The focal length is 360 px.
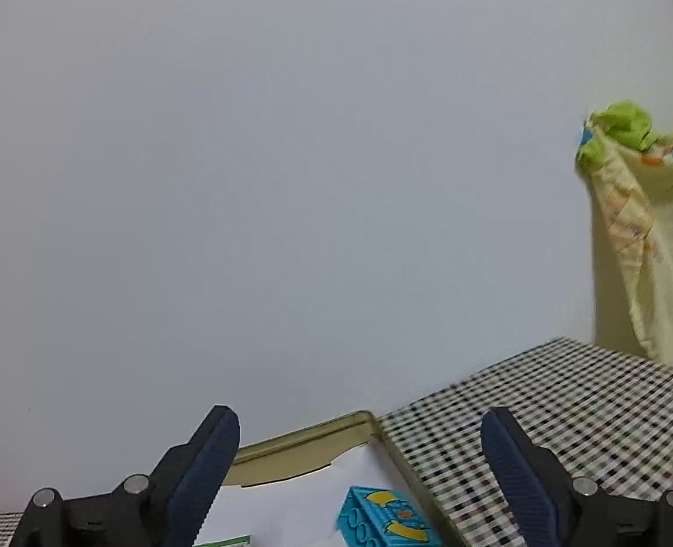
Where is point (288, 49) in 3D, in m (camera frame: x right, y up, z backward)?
(-0.057, 0.255, -0.350)

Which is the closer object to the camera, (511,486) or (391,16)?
(511,486)

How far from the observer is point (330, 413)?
392mm

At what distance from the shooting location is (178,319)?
0.359 meters

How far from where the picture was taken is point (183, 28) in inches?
12.72

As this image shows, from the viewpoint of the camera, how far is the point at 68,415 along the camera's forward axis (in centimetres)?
33.7

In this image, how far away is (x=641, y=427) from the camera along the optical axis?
0.196 metres

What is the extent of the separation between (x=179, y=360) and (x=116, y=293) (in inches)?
4.11

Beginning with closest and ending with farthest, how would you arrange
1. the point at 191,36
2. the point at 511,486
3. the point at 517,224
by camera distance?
the point at 511,486, the point at 191,36, the point at 517,224

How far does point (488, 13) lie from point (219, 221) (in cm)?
46.9

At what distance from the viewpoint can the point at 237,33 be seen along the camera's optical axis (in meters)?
0.336

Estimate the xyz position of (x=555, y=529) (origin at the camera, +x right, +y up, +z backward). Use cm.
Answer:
(4.4, -5.1, -4.9)

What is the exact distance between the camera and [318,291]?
0.383 m

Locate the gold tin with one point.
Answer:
(296,451)

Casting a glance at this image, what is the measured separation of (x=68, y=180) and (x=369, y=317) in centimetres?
39.0

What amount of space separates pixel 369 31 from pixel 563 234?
14.70 inches

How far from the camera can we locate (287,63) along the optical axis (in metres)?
0.352

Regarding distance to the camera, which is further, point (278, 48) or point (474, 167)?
point (474, 167)
